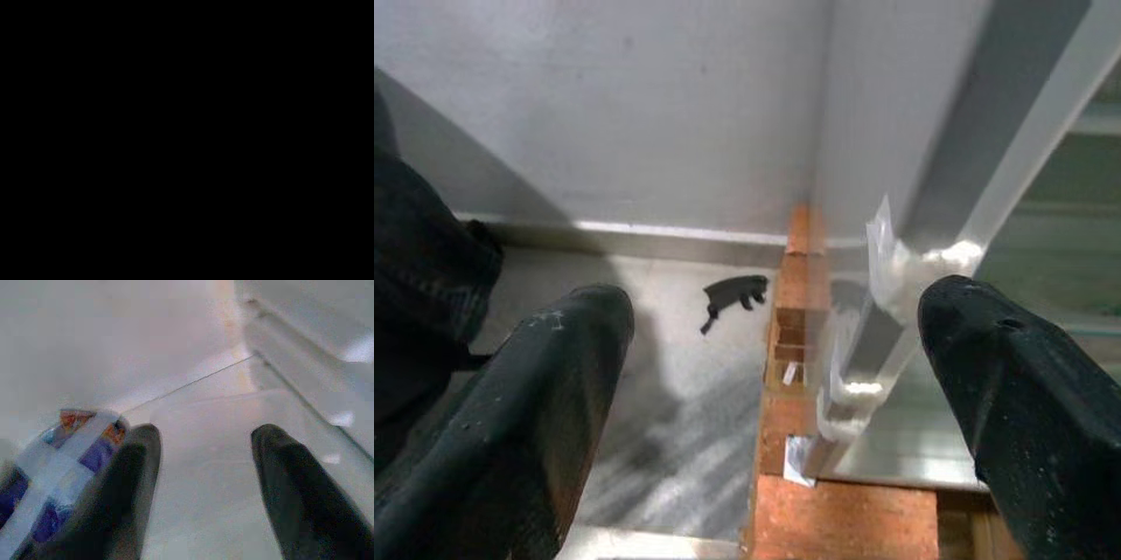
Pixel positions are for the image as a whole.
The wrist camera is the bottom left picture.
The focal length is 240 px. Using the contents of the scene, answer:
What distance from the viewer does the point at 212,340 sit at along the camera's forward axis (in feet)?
0.81

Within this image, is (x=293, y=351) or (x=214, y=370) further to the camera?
(x=214, y=370)

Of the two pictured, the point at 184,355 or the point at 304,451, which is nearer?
the point at 304,451

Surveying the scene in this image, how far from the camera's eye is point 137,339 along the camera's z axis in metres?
0.22

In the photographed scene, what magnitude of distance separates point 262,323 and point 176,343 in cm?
8.9

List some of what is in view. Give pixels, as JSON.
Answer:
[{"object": "round taped can", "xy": [64, 455]}, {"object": "shelf", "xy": [209, 426]}]

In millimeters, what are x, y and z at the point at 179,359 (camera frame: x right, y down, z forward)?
(-7, -61, 252)

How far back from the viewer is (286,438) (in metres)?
0.08

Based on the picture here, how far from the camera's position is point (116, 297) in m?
0.19

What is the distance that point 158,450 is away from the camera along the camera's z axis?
0.291 feet

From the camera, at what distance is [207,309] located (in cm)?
22.2

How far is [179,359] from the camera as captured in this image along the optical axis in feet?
0.83

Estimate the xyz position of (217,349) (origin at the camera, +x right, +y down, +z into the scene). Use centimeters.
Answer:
(3.5, -7.3, 25.7)

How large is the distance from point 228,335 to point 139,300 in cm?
9.9

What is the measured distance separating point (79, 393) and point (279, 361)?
0.21 metres

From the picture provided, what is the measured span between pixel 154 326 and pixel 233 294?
0.261 ft

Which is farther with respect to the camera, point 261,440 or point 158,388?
point 158,388

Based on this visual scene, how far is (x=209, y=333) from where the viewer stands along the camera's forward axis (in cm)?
24.1
